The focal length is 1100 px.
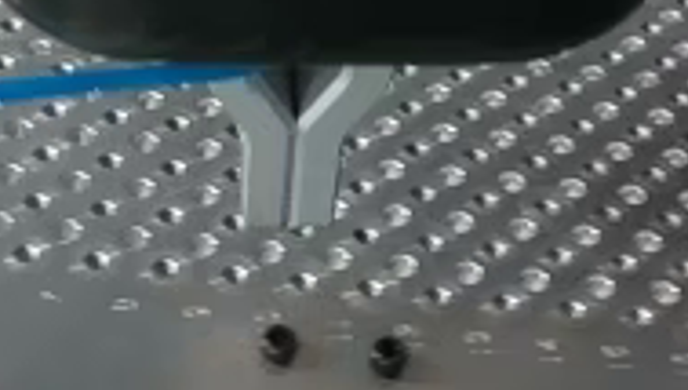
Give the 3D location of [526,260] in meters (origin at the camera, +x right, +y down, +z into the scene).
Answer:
(0.055, 0.020, 0.348)

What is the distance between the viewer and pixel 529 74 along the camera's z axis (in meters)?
0.411

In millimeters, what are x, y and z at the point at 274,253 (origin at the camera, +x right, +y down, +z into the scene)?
(-21, 17, 331)

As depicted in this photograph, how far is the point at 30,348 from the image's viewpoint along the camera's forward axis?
0.943 ft

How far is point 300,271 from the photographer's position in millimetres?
326

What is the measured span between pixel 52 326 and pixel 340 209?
0.099 metres

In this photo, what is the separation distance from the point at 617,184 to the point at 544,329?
0.072m

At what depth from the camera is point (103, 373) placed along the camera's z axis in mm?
287

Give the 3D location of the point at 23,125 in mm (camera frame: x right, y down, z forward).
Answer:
(-101, -22, 341)

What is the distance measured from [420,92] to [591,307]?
0.096m

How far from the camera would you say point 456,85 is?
0.398m

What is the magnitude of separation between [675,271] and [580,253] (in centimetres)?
3.0

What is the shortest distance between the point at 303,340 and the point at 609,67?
17.9 cm

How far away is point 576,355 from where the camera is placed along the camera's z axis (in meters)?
0.328

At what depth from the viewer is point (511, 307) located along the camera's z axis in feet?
1.097

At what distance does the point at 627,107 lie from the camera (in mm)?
408

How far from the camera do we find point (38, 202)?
0.323 meters
